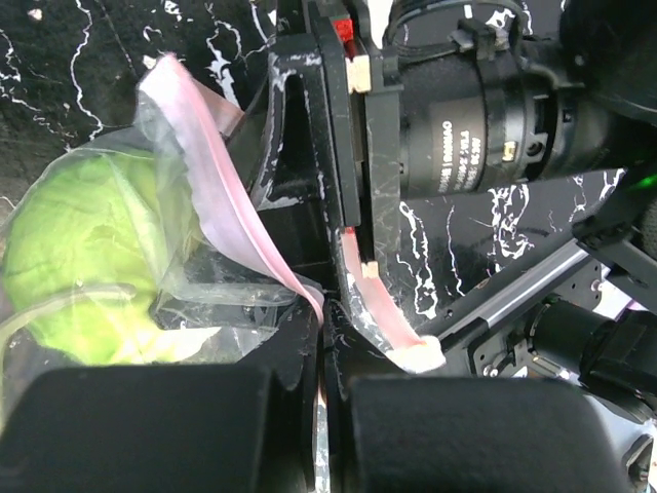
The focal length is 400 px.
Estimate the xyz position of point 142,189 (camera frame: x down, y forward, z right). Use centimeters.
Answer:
(-2.9, 19.2, -9.1)

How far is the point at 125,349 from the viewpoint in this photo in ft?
0.594

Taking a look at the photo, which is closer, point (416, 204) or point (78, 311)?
point (78, 311)

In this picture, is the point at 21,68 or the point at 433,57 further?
the point at 21,68

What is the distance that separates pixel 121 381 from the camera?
3.4 centimetres

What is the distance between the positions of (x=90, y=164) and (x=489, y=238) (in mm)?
314

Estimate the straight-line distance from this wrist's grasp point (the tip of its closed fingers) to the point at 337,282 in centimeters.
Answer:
0.8

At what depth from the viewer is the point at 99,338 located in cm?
18.1

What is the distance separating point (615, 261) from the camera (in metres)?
0.154

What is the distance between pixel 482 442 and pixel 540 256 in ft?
1.410

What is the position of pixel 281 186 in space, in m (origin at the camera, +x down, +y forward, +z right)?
(-0.021, 0.131, -0.016)

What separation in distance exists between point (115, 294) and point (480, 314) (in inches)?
12.77

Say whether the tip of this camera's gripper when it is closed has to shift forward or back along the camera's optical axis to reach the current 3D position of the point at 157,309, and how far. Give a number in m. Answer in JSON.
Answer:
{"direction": "forward", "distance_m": 0.029}

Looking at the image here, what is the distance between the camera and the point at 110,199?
191mm

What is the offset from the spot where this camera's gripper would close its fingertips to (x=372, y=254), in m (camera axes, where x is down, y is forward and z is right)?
(-0.018, 0.006, 0.018)

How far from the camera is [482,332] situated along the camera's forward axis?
388 millimetres

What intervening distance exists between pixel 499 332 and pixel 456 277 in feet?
0.272

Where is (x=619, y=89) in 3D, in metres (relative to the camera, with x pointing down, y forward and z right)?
(-0.047, 0.117, 0.085)

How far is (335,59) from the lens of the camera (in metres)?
0.098

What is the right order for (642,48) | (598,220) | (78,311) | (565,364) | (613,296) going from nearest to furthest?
1. (642,48)
2. (598,220)
3. (78,311)
4. (565,364)
5. (613,296)

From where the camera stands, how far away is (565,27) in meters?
0.128

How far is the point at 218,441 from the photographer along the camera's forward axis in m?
0.031

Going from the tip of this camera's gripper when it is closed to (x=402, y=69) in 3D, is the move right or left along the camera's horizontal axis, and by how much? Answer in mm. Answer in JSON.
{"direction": "right", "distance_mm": 27}

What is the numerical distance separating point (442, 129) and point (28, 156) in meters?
0.195

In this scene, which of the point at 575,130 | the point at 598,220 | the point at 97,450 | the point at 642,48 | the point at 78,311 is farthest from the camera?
the point at 78,311
